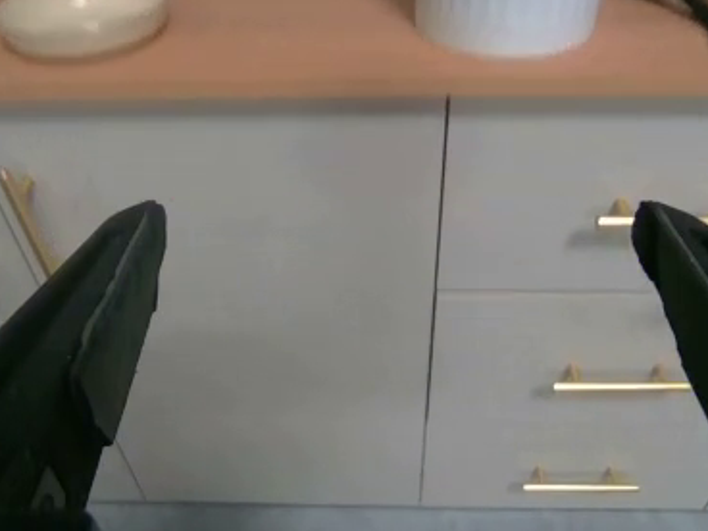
Operator: Depth of the spot at (568, 241) from the viewer, in metres?
Robot: Around 0.533 m
Operator: If I'm looking through this camera, how far away is the spot at (328, 481), in metres?
Robot: Around 0.829 m
Operator: Order the spot at (324, 160) and the spot at (160, 360) by distance to the camera: which is closest?
Robot: The spot at (324, 160)
Operator: Assess if the spot at (158, 410) is at a larger distance from the camera than the spot at (360, 158).
Robot: Yep
Operator: What distance is the spot at (412, 202) from the camera at, in metres?
Robot: Around 0.507 m
Operator: how far the spot at (412, 202) from the spot at (158, 410)
(Unit: metres)
Robot: Around 0.428 m
